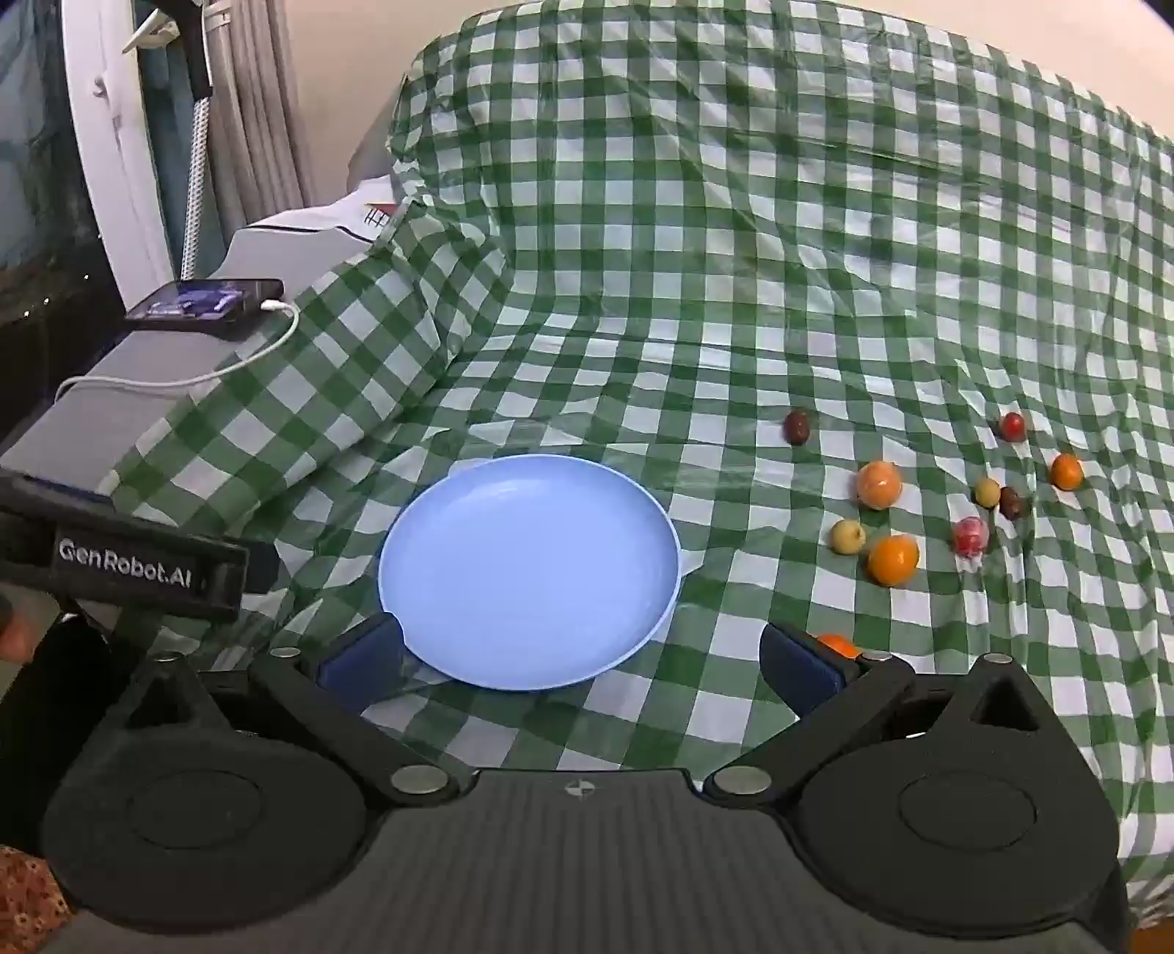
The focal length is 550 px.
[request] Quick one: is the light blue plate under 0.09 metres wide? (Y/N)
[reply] N
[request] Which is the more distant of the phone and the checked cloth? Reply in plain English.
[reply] Between the phone and the checked cloth, the greater distance from the camera belongs to the checked cloth.
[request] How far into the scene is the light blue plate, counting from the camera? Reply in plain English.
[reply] The camera's distance to the light blue plate comes out to 0.371 metres.
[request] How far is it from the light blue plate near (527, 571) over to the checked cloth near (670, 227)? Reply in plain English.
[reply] The estimated distance from the checked cloth near (670, 227) to the light blue plate near (527, 571) is 0.457 metres.
